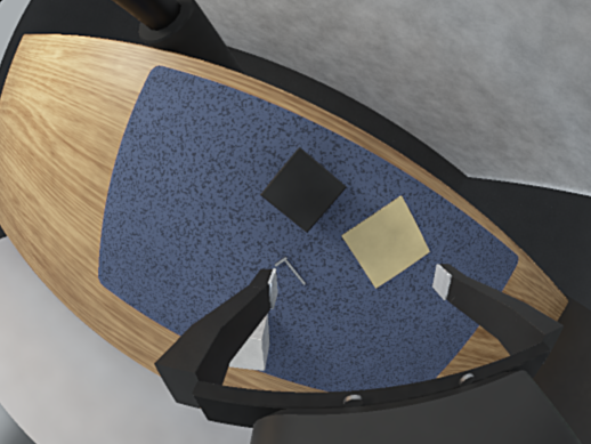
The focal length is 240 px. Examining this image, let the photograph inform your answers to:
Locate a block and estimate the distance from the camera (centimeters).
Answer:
(302, 190), 21.3 centimeters

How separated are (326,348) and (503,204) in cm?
138.1

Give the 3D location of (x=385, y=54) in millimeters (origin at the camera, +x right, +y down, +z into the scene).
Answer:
(231, -455, 504)

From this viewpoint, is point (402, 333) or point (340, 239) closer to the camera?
point (340, 239)

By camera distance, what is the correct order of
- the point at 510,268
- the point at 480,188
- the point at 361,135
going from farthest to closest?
the point at 480,188, the point at 510,268, the point at 361,135

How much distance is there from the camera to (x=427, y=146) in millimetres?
982

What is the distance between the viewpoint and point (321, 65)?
774 mm

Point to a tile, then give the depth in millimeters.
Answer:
[387,242], 275 millimeters

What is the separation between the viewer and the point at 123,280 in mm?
309

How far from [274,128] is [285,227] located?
11.5cm

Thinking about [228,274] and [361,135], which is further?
[228,274]

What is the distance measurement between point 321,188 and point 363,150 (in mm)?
87

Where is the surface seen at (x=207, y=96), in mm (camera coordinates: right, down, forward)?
(-108, -150, 249)

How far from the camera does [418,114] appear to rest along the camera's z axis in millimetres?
747

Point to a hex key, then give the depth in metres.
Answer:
(291,267), 0.285 metres

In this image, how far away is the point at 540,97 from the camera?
0.828ft

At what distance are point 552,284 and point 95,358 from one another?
1.112m

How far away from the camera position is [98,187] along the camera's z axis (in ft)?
0.915

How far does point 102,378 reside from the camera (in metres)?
0.369

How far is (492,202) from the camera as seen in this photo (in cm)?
101.7
